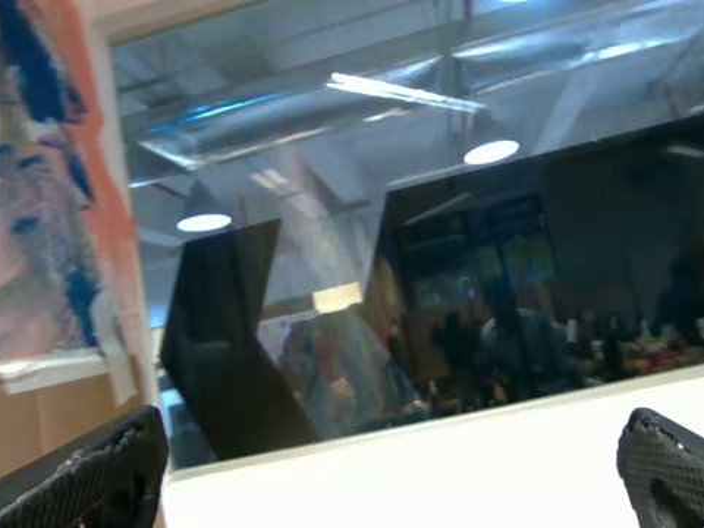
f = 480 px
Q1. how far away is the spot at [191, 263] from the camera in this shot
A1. About 97 cm.

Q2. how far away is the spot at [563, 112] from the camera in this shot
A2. About 86 cm.

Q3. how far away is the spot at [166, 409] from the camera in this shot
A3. About 96 cm.

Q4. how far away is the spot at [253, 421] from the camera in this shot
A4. About 92 cm.

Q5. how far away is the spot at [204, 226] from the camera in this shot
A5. About 98 cm.

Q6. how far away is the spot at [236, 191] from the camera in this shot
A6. About 97 cm.

